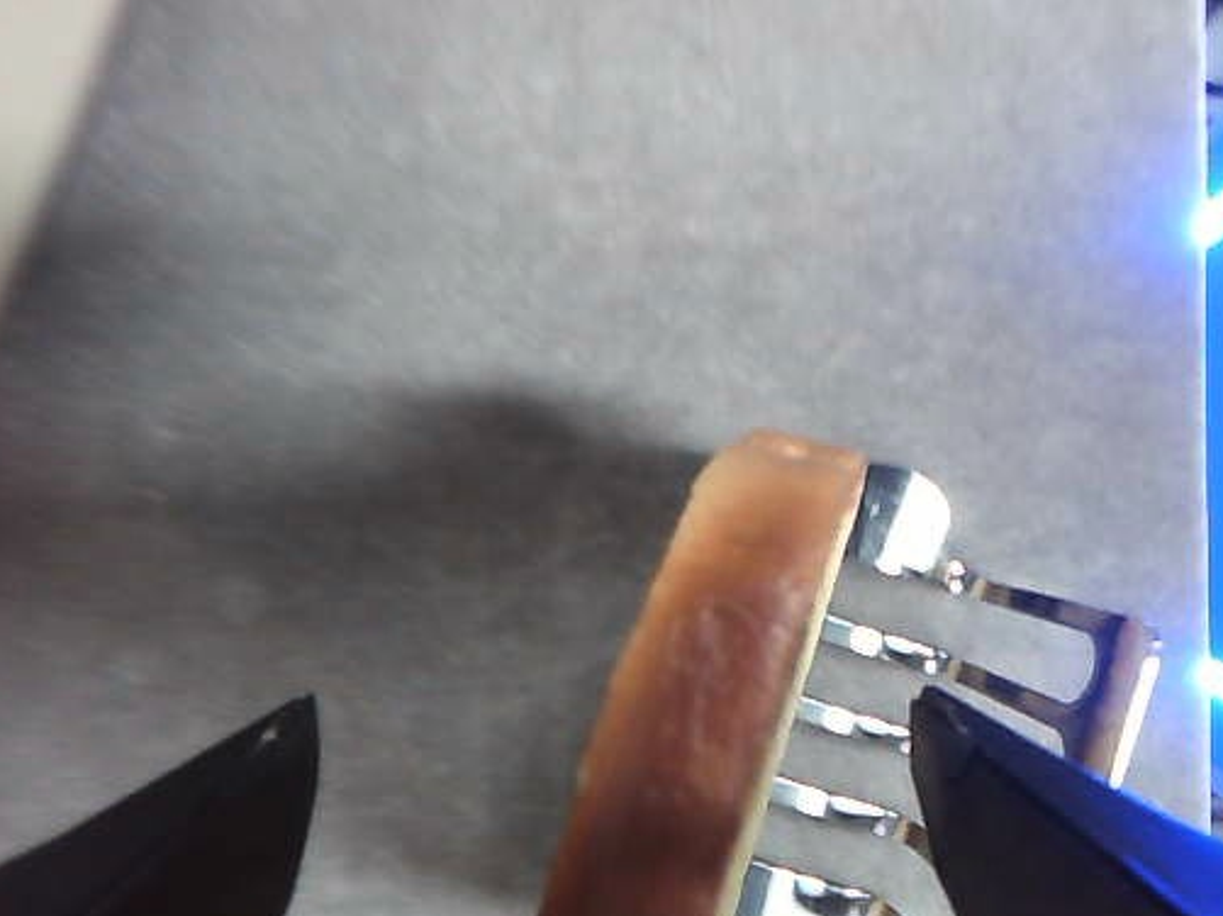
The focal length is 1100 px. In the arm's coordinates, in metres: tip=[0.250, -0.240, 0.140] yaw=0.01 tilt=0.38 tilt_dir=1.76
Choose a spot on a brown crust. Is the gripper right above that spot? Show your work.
Brown crust: pixel (671, 773)
Spot straight below the gripper: (633, 742)
Gap right in the picture ≈ 0.005 m
Gap up in the picture ≈ -0.004 m
Picture right, in the arm's axes = (cos(yaw), sin(yaw)) = (cos(0.01), sin(0.01)) = (1.000, 0.010)
Picture up, in the arm's axes = (-sin(yaw), cos(yaw)) = (-0.010, 1.000)
Move = gap right × picture right + gap up × picture up = 0.005 × (1.000, 0.010) + (-0.004) × (-0.010, 1.000) = (0.005, -0.004) m
Target = tip + move = (0.250, -0.240) + (0.005, -0.004) = (0.255, -0.244) m
Distance to move = √(0.005² + (-0.004)²) = 0.006 m
Lined up (within 0.02 m)? 0.006 < 0.02, so yes
